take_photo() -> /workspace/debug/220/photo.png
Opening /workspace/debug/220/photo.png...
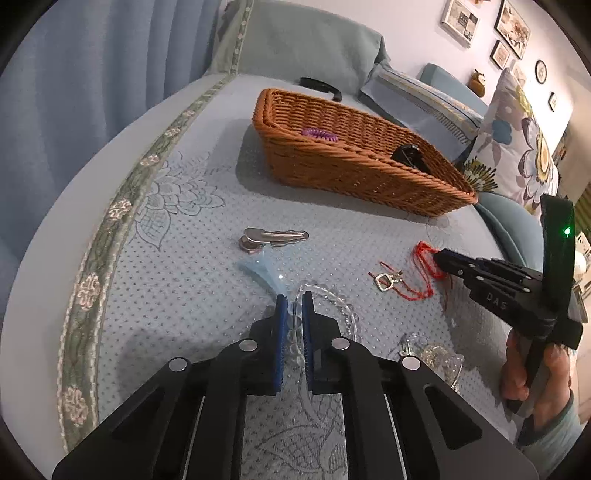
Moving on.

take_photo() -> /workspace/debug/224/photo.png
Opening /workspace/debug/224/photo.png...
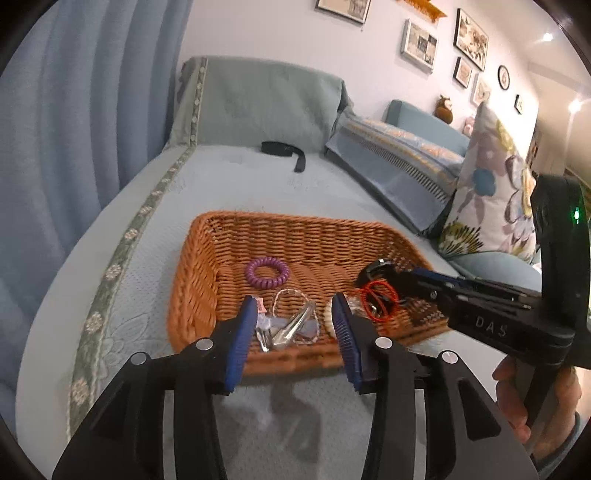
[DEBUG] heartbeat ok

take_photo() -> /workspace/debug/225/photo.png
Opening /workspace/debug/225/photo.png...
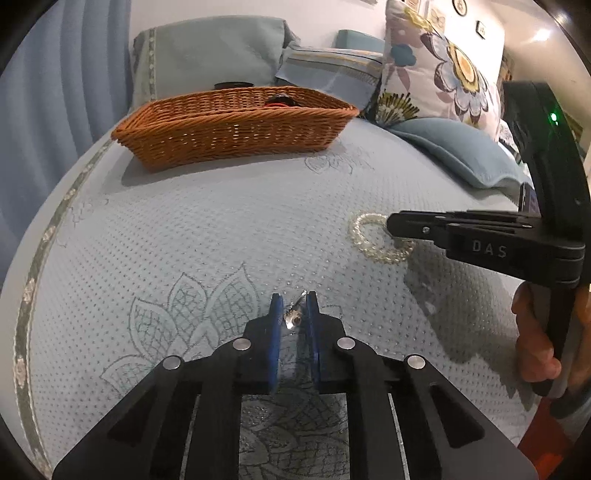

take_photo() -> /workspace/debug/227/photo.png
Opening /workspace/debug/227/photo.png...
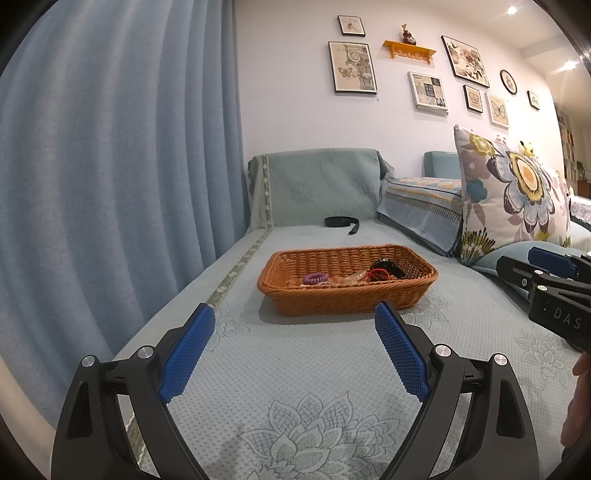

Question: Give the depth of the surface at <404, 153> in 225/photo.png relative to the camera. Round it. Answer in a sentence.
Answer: Seen from the camera, the surface at <404, 153> in 225/photo.png lies at a depth of 34 centimeters.

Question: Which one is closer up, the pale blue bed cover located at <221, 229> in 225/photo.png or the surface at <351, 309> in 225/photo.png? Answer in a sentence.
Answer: Of the pale blue bed cover located at <221, 229> in 225/photo.png and the surface at <351, 309> in 225/photo.png, the one in front from the camera's view is the surface at <351, 309> in 225/photo.png.

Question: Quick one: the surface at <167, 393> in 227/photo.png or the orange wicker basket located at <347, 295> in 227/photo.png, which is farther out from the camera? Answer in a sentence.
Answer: Comparing the orange wicker basket located at <347, 295> in 227/photo.png with the surface at <167, 393> in 227/photo.png, the object at greater depth is the orange wicker basket located at <347, 295> in 227/photo.png.

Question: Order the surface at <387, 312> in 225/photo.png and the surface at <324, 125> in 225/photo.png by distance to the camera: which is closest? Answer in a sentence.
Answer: From the camera's viewpoint, the closer of the surface at <387, 312> in 225/photo.png and the surface at <324, 125> in 225/photo.png is the surface at <387, 312> in 225/photo.png.

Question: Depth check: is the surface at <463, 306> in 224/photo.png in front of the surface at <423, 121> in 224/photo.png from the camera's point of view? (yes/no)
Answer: Yes.

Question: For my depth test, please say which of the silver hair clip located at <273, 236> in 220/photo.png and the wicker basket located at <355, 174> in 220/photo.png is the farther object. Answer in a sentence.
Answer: Of the silver hair clip located at <273, 236> in 220/photo.png and the wicker basket located at <355, 174> in 220/photo.png, the one with the larger depth is the wicker basket.

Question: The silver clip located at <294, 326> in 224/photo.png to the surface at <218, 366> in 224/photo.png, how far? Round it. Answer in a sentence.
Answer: The real-world distance between the silver clip located at <294, 326> in 224/photo.png and the surface at <218, 366> in 224/photo.png is approximately 13 centimeters.

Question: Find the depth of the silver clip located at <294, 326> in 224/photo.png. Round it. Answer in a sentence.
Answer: The camera sees the silver clip located at <294, 326> in 224/photo.png at a depth of 20 centimeters.

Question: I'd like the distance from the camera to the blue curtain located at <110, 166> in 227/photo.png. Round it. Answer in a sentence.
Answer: The estimated depth of the blue curtain located at <110, 166> in 227/photo.png from the camera is 35 centimeters.

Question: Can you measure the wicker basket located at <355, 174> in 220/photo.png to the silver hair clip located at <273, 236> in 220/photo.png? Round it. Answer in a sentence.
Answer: The silver hair clip located at <273, 236> in 220/photo.png lies at a distance from the wicker basket located at <355, 174> in 220/photo.png of about 10 centimeters.

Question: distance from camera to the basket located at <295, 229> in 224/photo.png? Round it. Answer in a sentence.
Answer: The basket located at <295, 229> in 224/photo.png lies at roughly 29 centimeters from the camera.

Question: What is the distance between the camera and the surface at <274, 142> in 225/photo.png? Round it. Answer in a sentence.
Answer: The estimated depth of the surface at <274, 142> in 225/photo.png from the camera is 24 centimeters.

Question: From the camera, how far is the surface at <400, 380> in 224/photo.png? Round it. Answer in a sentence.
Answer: Looking through the camera, the surface at <400, 380> in 224/photo.png is about 6 centimeters away.

